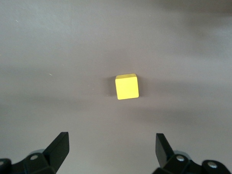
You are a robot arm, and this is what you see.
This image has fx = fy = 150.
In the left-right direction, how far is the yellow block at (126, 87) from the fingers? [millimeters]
right: 20
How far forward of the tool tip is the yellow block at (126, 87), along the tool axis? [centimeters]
17.8
